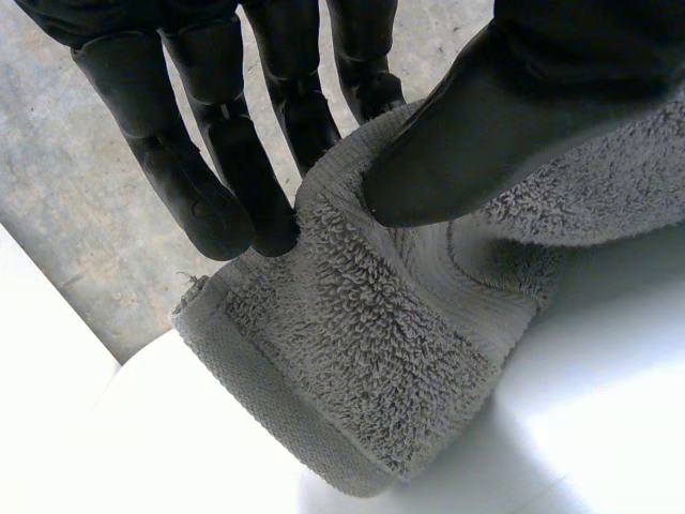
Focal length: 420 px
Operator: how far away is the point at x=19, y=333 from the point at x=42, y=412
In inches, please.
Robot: Approximately 4.0 in.
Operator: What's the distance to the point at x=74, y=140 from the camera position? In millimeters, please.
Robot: Approximately 558 mm.
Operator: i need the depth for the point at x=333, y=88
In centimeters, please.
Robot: Approximately 61.7 cm.
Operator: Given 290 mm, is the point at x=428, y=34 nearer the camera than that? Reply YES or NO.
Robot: NO.
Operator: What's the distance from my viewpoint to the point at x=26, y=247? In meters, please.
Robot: Approximately 0.570 m.
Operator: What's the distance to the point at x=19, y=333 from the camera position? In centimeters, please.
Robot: Approximately 48.5 cm.
